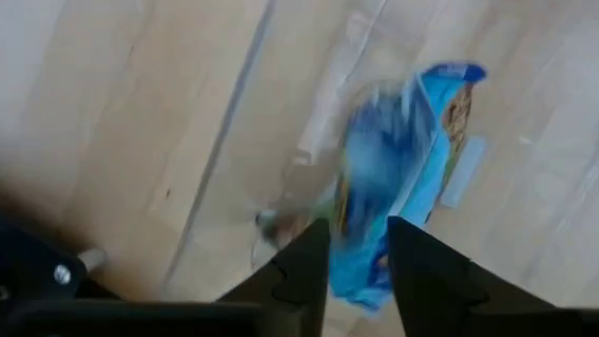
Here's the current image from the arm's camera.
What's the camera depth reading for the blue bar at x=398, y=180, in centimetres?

13.0 centimetres

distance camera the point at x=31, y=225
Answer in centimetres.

20.8 centimetres

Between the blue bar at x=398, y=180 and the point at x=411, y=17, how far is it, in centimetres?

8.8 centimetres

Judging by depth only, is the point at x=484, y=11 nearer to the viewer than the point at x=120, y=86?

yes

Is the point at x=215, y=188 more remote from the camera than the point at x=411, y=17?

yes

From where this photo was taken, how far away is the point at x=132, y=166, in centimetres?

19.8 centimetres

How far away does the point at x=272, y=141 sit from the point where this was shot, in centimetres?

18.5 centimetres

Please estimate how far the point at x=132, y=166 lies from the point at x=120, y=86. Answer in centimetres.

4.5 centimetres

